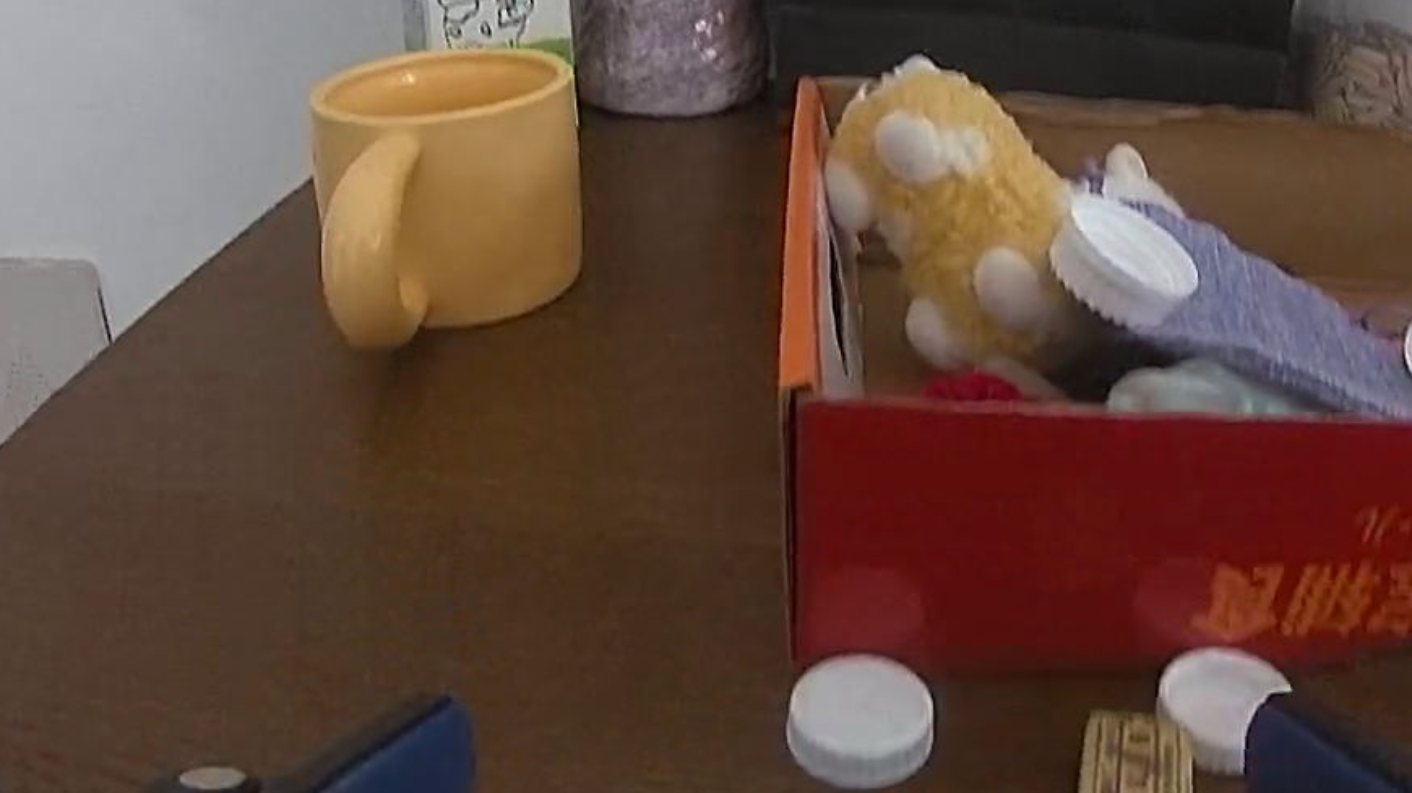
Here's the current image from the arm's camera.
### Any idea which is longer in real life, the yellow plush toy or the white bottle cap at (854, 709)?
the yellow plush toy

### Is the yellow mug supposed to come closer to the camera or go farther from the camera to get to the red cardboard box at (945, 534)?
closer

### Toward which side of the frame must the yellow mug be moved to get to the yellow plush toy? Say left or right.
right

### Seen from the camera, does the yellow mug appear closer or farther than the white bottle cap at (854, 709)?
farther

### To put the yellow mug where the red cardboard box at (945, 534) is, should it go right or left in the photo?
right

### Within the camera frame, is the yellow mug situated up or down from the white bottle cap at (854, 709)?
up

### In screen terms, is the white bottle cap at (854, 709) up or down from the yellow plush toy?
down

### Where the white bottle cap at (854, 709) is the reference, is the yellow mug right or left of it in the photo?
left

